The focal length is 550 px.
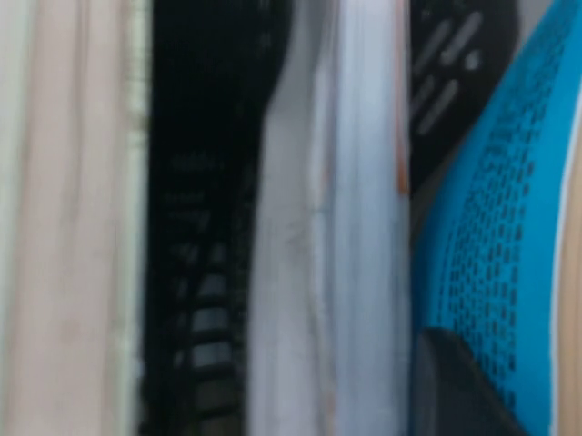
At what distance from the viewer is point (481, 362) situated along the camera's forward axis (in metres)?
0.095

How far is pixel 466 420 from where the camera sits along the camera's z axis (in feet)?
0.245

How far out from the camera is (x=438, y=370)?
0.295 feet

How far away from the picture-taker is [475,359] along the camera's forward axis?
0.308ft

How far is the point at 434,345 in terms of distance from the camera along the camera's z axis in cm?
9.9

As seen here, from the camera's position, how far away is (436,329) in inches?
4.24

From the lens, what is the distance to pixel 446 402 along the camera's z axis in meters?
0.080

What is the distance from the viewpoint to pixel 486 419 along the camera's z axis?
0.075 meters

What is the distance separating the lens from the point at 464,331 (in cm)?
10.4
